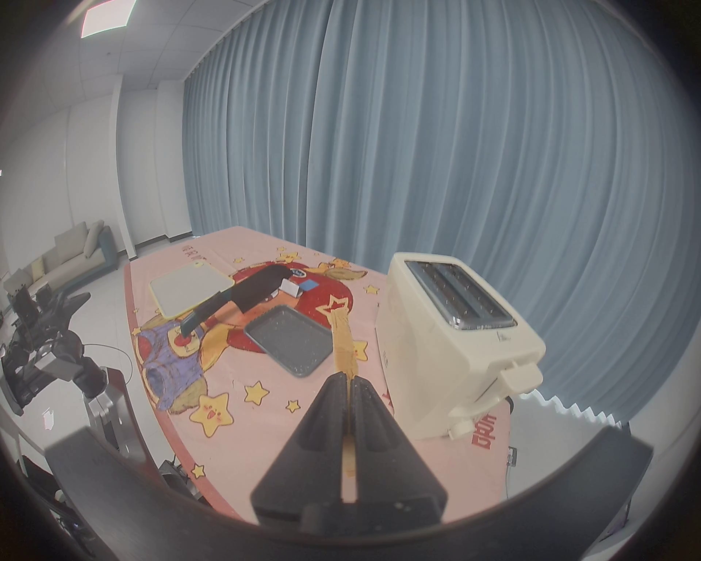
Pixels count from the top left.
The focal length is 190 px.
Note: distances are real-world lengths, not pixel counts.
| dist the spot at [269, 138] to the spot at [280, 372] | 157.0 cm |
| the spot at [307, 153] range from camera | 105.0 cm |
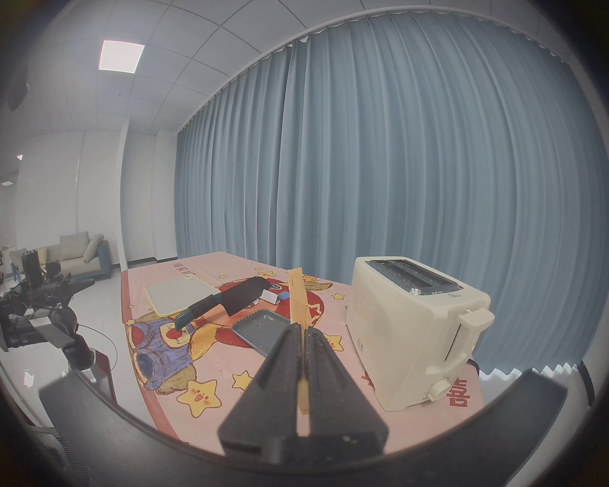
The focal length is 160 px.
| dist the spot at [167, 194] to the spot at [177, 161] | 73.0 cm |
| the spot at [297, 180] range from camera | 121.9 cm |
